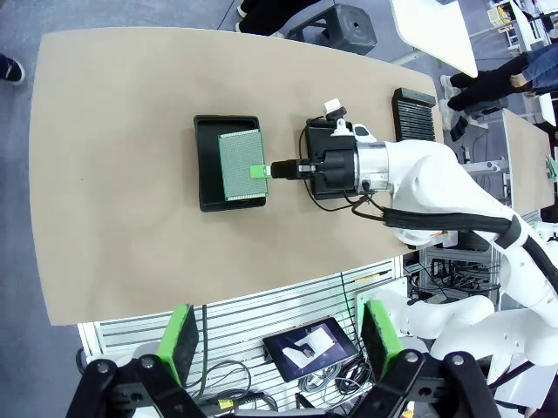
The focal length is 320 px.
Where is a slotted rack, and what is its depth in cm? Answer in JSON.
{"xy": [411, 112], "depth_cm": 88.5}
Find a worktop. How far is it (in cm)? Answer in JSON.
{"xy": [112, 175], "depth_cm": 53.6}
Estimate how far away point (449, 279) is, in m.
2.130
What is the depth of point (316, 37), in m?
1.758
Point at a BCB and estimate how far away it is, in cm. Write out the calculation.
Position in the image: (239, 165)
Edges: (239, 131), (247, 198)
Apparent size = √((247 − 239)² + (198 − 131)²) = 67 px
Actual size ≈ 12.1 cm
Distance = focal length × actual size ÷ apparent size = 320 × 12.1 ÷ 67 = 57.8 cm
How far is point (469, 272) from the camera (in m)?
2.185
